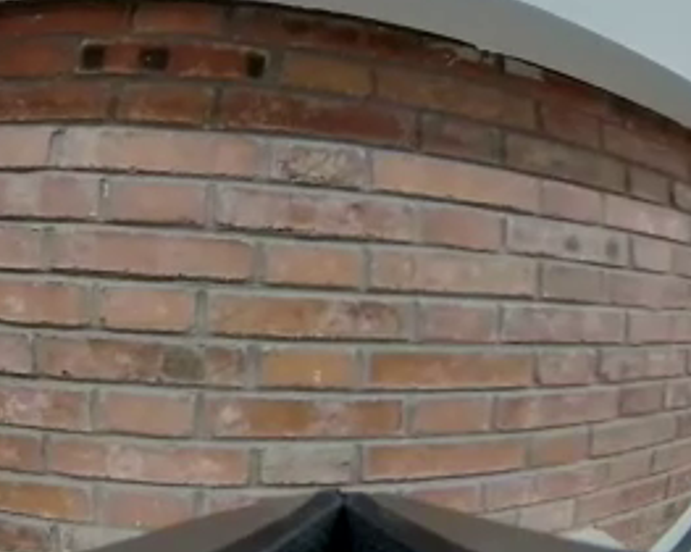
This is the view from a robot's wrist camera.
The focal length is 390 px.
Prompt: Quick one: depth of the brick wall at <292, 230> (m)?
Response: The camera is 0.444m from the brick wall at <292, 230>.

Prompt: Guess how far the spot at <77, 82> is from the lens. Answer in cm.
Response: 39.7cm.

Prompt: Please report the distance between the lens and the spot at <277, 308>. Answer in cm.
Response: It's 43.7cm away.

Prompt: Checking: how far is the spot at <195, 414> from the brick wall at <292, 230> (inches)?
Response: Roughly 9.3in.

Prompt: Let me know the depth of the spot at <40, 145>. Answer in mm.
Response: 387mm.

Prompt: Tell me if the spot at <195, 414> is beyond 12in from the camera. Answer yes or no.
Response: yes

